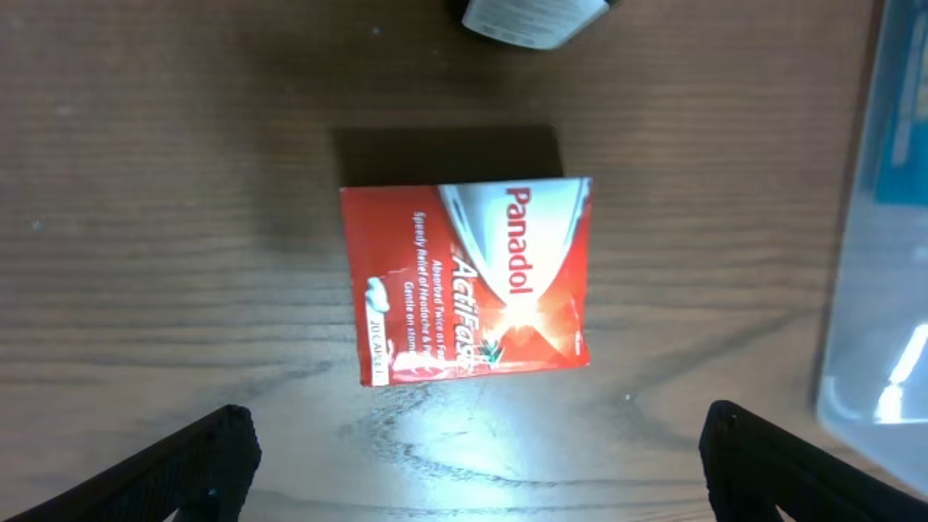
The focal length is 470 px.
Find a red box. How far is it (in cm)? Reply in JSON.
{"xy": [469, 251], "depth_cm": 16.2}
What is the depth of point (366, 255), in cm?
15.8
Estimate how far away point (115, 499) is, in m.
0.062
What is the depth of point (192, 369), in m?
0.185
